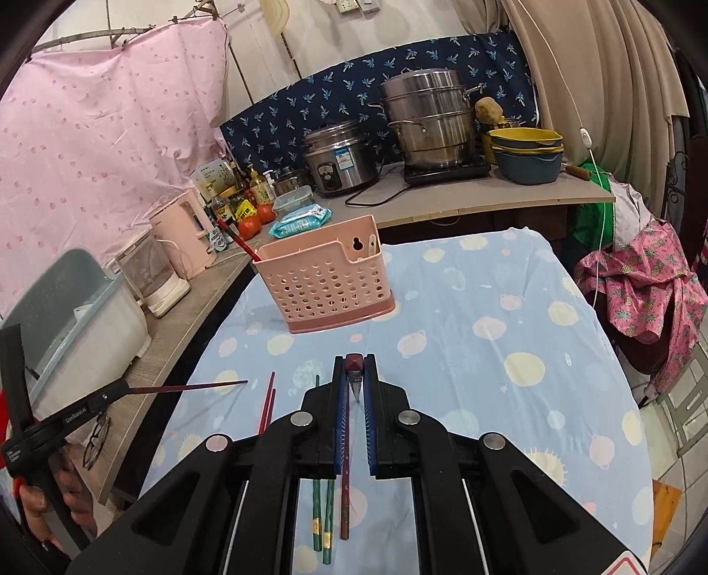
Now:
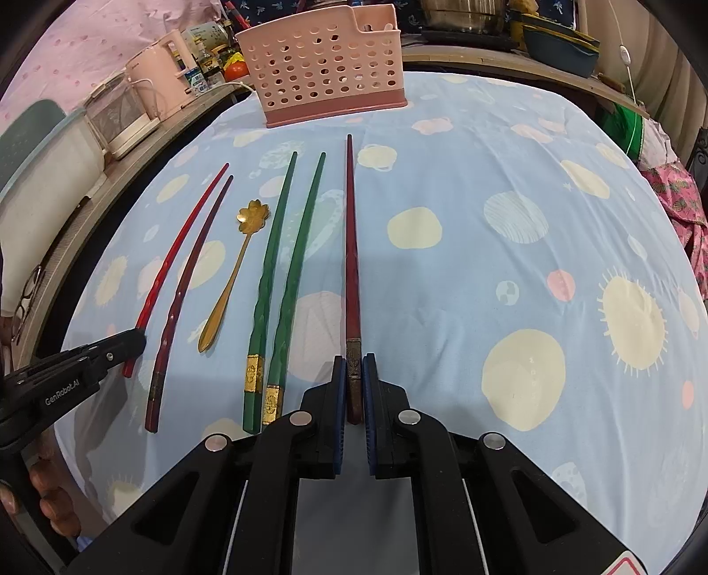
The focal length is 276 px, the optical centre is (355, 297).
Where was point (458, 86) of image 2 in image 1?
[436, 268]
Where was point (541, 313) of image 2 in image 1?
hidden
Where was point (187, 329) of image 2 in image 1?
hidden
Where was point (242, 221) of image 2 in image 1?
hidden
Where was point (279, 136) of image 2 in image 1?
[303, 349]
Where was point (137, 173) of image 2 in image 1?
[185, 350]
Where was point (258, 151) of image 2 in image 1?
[290, 365]
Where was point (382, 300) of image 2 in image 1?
[377, 491]
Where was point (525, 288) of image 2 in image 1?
hidden
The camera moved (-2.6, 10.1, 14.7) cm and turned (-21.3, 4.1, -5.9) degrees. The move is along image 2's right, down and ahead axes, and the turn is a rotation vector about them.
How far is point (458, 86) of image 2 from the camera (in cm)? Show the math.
In image 1: (436, 268)
Lens distortion: too large to triangulate
Estimated depth ≈ 30.0 cm
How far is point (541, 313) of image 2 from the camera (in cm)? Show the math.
In image 1: hidden, so can't triangulate
Estimated depth ≈ 11.8 cm
